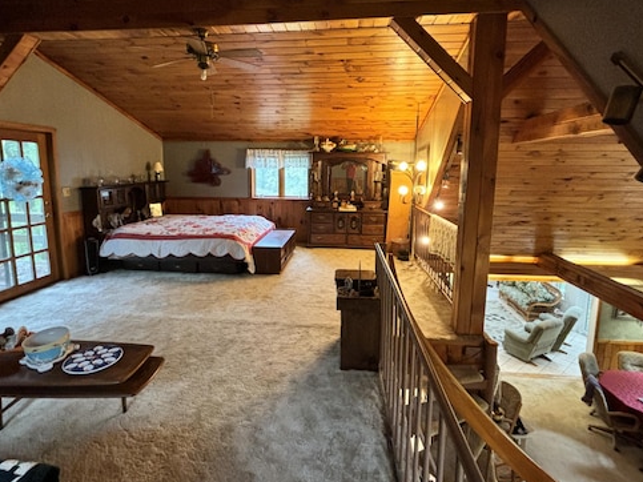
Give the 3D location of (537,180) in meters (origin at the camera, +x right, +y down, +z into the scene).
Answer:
(2.67, -0.78, 4.51)

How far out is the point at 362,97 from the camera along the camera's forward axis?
212 inches

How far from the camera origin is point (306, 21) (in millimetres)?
2574

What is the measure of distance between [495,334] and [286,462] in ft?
24.6

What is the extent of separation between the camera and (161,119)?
20.7ft

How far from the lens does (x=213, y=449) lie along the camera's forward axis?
2048 mm

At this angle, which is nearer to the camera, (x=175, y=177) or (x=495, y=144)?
(x=495, y=144)

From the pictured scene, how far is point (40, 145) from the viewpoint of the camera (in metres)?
4.31

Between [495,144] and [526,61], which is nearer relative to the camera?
[495,144]

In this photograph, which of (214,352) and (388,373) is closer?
(388,373)

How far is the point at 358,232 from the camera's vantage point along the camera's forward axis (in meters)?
6.95

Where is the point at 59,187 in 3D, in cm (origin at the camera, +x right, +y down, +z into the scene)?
(-351, -73, 459)

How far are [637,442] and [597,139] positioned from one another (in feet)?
10.6

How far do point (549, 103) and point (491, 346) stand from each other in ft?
8.49

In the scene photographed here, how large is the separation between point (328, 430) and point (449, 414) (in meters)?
1.28

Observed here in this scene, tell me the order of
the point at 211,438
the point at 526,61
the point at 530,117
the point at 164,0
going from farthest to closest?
the point at 530,117
the point at 526,61
the point at 164,0
the point at 211,438

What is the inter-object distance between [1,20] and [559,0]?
4172 mm

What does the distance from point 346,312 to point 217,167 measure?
560 centimetres

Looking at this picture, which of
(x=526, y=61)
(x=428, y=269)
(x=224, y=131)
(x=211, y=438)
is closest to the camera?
(x=211, y=438)

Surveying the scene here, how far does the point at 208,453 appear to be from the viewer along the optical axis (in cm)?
202

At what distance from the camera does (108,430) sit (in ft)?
7.09

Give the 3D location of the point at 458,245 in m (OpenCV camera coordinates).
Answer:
(1.07, 0.02, 2.88)

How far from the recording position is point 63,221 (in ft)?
15.6
